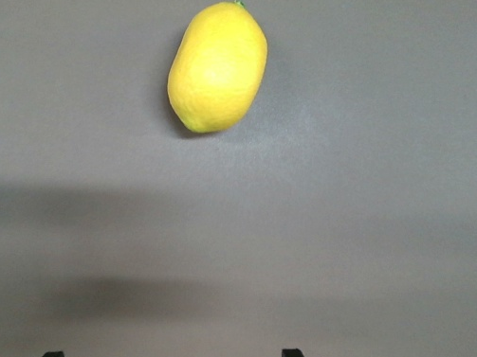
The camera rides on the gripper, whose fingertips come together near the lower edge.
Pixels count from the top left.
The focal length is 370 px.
**Question:** Lateral offset direction of the lemon relative to the TCP: left or right?
**Answer:** right

**Question:** If we only count the gripper's forward direction, how far is the lemon from the fingertips (inches)? Digits only.
**Answer:** 2.5

